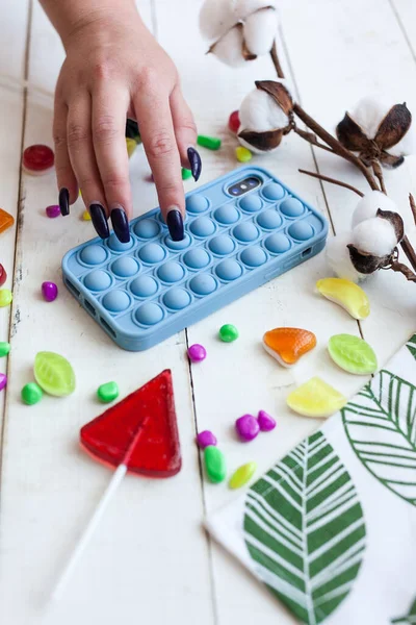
sensor-to-blue pop it phone case at [193, 263] distance	570 millimetres
the yellow candy bead at [316, 399] → the red jelly candy at [138, 431] length	93 millimetres
the green jelly candy slice at [353, 354] camera range	549 millimetres
the red jelly candy at [138, 431] z distance from camera	505 millimetres
true distance the orange jelly candy slice at [288, 344] to the green jelly candy slice at [353, 354]	34 millimetres
the yellow candy bead at [316, 399] distance from viewpoint	530 millimetres
far object the spot at [157, 95] vs the spot at [333, 470]	the spot at [157, 95]
direct distance the spot at [339, 327]–the blue pop it phone case at [193, 263]	87 millimetres
